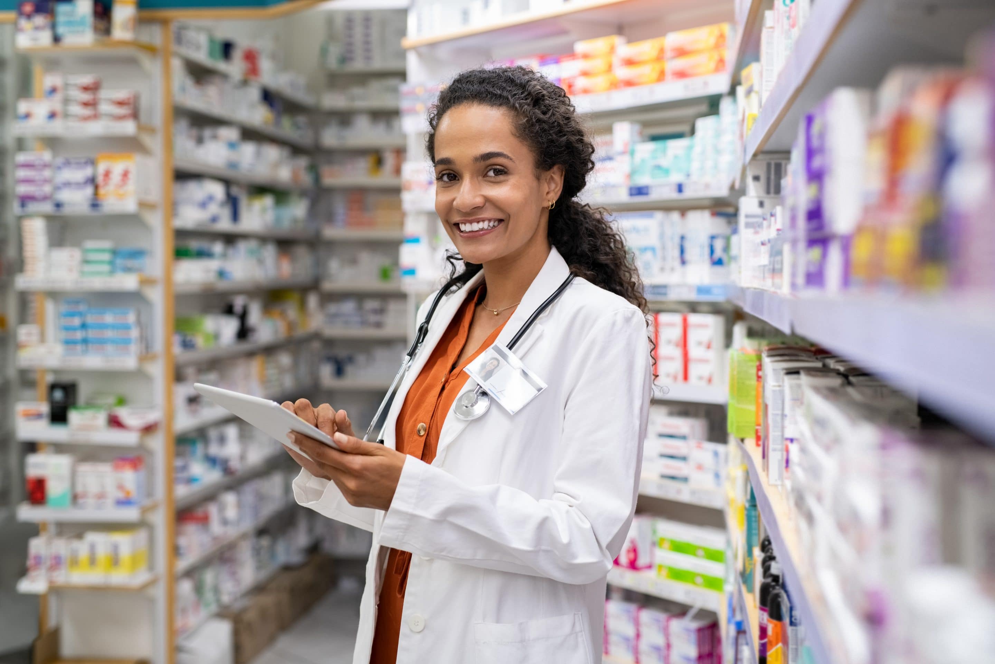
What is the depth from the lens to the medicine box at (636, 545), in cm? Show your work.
Edges: (635, 515), (635, 570)
Physical size across the line of sight: about 21.5 cm
Size in the image = 570 - 515 = 55 px
Focal length: about 840 px
Distance from the camera = focal length * physical size / size in the image = 840 * 21.5 / 55 = 328.4 cm
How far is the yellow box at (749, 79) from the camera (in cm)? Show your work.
Edges: (759, 62), (759, 93)
Physical size across the line of sight: about 8.6 cm
Size in the image = 93 - 62 = 31 px
Distance from the camera = focal length * physical size / size in the image = 840 * 8.6 / 31 = 233.0 cm
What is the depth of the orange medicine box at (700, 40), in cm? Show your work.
Edges: (665, 46), (728, 34)
Physical size across the line of sight: about 23.2 cm
Size in the image = sqrt((728 - 665)^2 + (46 - 34)^2) = 64 px
Distance from the camera = focal length * physical size / size in the image = 840 * 23.2 / 64 = 304.5 cm
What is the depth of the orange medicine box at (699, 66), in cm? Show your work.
Edges: (665, 70), (725, 59)
Physical size across the line of sight: about 22.3 cm
Size in the image = sqrt((725 - 665)^2 + (70 - 59)^2) = 61 px
Distance from the camera = focal length * physical size / size in the image = 840 * 22.3 / 61 = 307.1 cm
